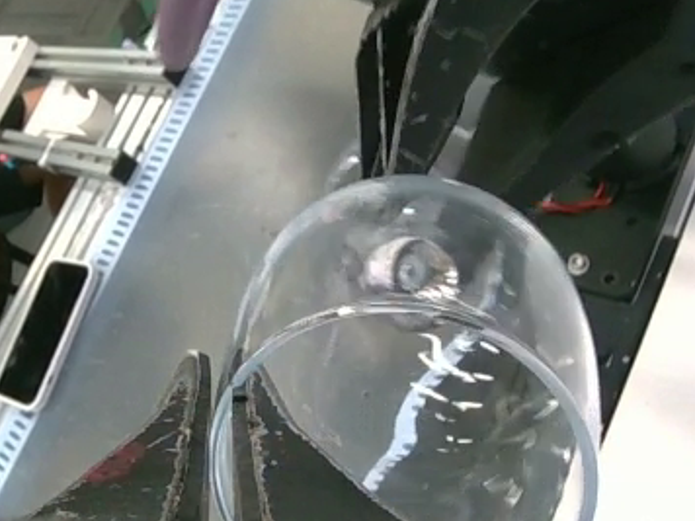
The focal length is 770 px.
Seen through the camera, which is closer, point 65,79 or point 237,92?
point 237,92

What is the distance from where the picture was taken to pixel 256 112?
72.3cm

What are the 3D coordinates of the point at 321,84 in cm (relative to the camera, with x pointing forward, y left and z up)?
(69.6, 2.5, 15.9)

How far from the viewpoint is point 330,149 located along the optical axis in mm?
659

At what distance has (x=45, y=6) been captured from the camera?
106.15 inches

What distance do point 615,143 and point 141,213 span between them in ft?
1.960

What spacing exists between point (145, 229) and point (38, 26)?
230.4cm

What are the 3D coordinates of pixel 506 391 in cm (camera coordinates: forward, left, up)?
(16.4, -3.3, -2.7)

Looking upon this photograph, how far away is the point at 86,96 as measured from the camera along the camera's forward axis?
84.8 cm

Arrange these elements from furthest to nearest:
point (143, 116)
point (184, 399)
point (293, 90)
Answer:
1. point (143, 116)
2. point (293, 90)
3. point (184, 399)

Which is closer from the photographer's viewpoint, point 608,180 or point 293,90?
point 608,180

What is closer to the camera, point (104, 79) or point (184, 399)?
point (184, 399)

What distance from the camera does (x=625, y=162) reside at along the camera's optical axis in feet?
1.619

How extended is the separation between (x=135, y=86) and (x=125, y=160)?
0.110 metres

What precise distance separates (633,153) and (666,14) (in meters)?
0.328

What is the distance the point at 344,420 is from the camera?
0.539 ft

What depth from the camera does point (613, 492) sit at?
1.478 feet

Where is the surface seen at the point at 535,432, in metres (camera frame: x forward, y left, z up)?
(0.162, -0.038, -0.035)

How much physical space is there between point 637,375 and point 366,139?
28.8cm

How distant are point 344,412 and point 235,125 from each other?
1.956 feet

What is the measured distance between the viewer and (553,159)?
212 mm

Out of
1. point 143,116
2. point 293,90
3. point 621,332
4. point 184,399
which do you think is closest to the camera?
point 184,399

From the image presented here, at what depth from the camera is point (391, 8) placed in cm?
22.3
